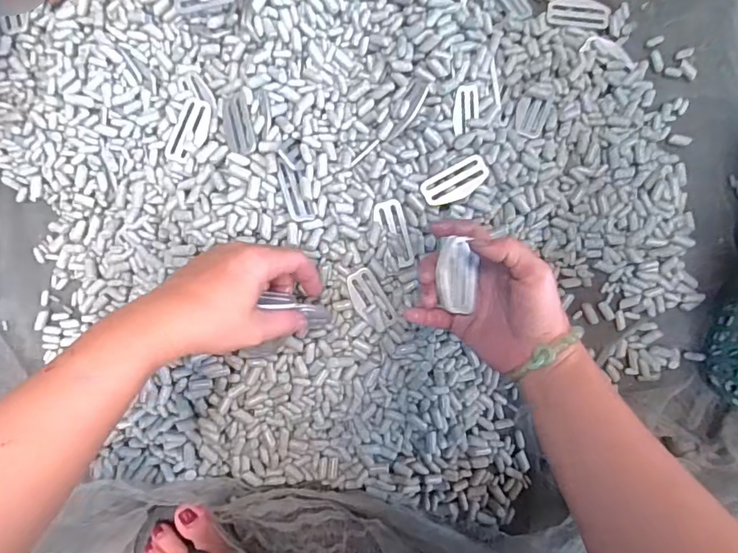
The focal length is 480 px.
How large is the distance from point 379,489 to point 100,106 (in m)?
0.433

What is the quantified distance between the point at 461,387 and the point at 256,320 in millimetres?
225

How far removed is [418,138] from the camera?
42.2 centimetres

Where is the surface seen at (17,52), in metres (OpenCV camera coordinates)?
(-0.327, -0.208, 0.450)

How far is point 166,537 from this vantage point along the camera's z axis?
0.438 meters

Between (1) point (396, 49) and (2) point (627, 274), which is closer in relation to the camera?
(1) point (396, 49)

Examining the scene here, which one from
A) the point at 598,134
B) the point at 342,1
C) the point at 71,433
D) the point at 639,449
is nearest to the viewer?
the point at 71,433

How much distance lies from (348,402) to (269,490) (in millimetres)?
102

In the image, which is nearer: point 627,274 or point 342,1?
point 342,1

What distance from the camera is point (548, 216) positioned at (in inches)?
18.00

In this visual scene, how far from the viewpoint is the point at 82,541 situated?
1.353ft

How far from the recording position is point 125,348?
282mm

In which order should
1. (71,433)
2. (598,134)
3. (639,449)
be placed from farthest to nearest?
(598,134) > (639,449) > (71,433)

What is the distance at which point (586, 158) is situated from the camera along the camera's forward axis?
1.505ft

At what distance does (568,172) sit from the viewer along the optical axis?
461 mm

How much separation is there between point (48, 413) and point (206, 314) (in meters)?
0.096

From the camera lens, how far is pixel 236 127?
41.3cm

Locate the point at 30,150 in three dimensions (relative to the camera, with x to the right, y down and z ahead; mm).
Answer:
(-309, -115, 442)

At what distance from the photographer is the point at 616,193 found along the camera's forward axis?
462mm

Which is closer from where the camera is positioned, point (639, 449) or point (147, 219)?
point (639, 449)

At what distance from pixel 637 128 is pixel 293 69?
33.0cm

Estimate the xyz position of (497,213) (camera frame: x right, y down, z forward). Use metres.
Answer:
(0.117, -0.057, 0.440)

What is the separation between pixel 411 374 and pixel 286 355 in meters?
0.117
